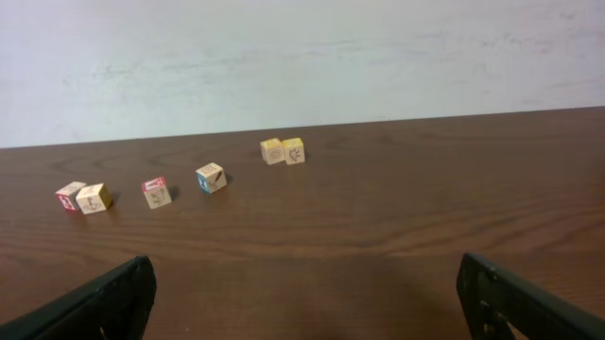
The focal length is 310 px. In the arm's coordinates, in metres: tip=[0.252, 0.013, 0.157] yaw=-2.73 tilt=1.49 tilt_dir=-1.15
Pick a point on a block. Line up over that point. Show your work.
Block: at (211, 173)
Where the gripper would land: below the picture
Gap right in the picture ~ -0.144 m
Gap up in the picture ~ 0.306 m
Picture right, in the arm's axes = (cos(yaw), sin(yaw)) = (cos(-2.73), sin(-2.73)) = (-0.916, -0.400)
Picture up, in the arm's axes = (-sin(yaw), cos(yaw)) = (0.400, -0.916)
Move = gap right * picture right + gap up * picture up = -0.144 * (-0.916, -0.400) + 0.306 * (0.400, -0.916) = (0.254, -0.223) m
Target = tip + move = (0.252, 0.013) + (0.254, -0.223) = (0.506, -0.210) m
Distance to move = sqrt(0.254**2 + (-0.223)**2) = 0.338 m
Already lined up (within 0.02 m)? 0.338 >= 0.02, so no
